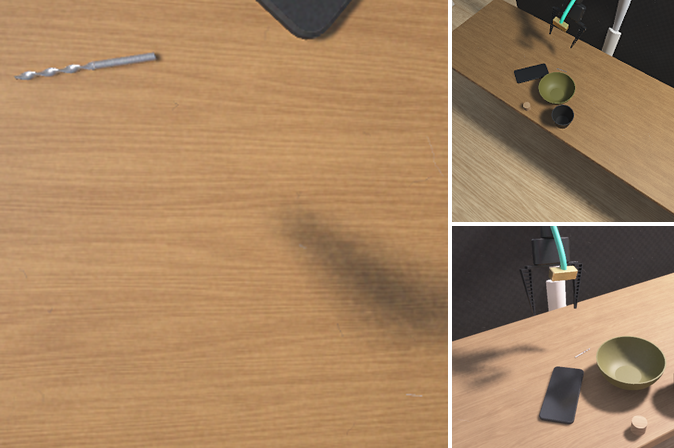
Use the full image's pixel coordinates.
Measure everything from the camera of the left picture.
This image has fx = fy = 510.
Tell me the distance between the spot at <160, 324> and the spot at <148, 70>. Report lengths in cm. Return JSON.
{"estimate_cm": 10.7}
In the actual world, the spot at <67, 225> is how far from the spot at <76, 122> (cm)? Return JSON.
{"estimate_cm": 4.2}
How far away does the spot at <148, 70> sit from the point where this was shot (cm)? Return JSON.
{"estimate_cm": 21.2}
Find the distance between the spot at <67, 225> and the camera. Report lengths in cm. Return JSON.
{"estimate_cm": 21.9}
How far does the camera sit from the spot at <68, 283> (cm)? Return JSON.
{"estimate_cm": 22.2}
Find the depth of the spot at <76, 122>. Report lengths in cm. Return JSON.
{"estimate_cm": 21.3}
